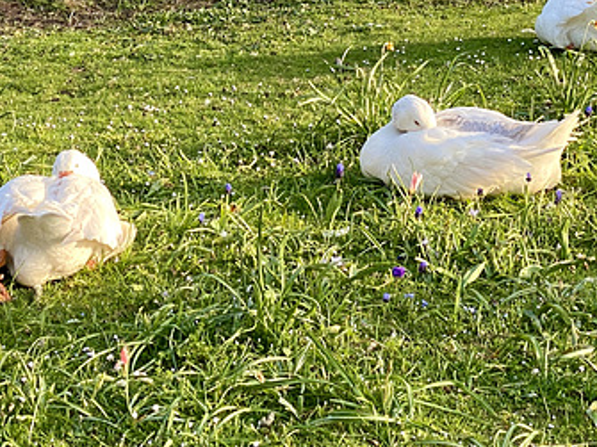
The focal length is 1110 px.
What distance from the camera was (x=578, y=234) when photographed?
461cm

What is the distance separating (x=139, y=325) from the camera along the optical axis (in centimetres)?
395

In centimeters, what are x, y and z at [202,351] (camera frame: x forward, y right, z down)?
(383, -33, 44)

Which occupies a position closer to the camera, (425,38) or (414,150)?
(414,150)

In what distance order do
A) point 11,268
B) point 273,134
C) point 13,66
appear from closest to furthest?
point 11,268 → point 273,134 → point 13,66

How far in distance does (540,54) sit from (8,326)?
4.10 metres

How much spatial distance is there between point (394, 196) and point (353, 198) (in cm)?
20

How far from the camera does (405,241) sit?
4.55 metres

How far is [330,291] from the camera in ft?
13.6

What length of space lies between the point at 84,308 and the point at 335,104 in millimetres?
2057

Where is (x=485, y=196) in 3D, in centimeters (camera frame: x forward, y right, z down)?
(496, 83, -12)

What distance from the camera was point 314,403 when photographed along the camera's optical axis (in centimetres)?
368

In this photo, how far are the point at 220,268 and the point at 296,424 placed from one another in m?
1.05

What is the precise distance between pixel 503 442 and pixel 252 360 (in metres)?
0.87

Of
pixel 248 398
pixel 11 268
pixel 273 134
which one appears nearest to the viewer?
pixel 248 398

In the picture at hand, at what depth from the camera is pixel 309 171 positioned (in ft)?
17.3

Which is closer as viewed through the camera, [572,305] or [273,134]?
[572,305]

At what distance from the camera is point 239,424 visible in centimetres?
353

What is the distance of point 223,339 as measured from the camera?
390 centimetres

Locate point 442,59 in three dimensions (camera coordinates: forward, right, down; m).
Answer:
(6.97, 0.91, -1.03)

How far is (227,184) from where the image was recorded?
5029 millimetres

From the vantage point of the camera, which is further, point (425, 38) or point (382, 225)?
point (425, 38)

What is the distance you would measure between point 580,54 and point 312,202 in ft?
7.95
